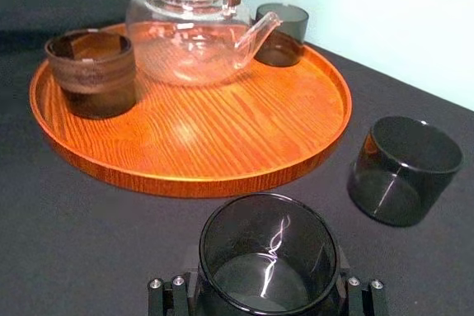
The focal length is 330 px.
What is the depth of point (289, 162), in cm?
28.4
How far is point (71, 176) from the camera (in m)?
0.251
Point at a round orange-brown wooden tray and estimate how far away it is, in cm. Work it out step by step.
Pixel: (251, 134)
Edges: (46, 133), (349, 116)
Size in pixels = sqrt((349 - 46)^2 + (133 - 116)^2) = 303 px
Actual size ≈ 27.3 cm
Distance from the camera = focal length * actual size / size in pixels = 330 * 27.3 / 303 = 29.7 cm
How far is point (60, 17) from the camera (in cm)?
47.8
